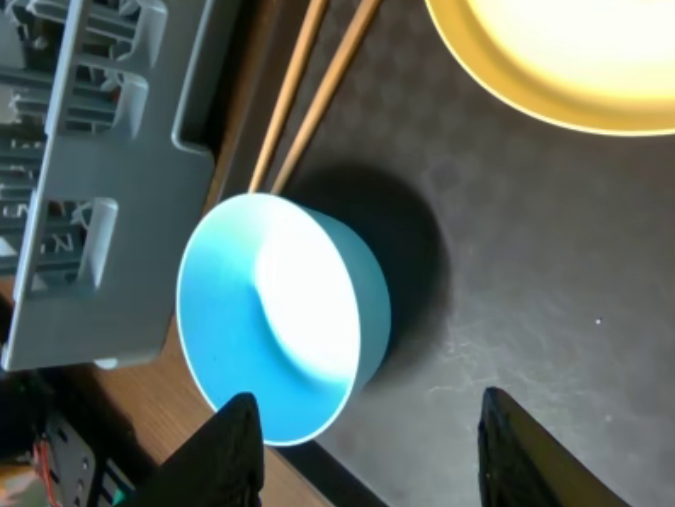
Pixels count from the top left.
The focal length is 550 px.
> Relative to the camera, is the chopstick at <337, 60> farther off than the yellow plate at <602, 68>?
Yes.
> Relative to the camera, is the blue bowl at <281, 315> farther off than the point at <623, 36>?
Yes.
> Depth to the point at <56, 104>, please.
27.3 centimeters.
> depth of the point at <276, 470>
33.5 centimeters.
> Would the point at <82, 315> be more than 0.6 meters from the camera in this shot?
No.
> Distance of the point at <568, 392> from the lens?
23.0 centimeters.
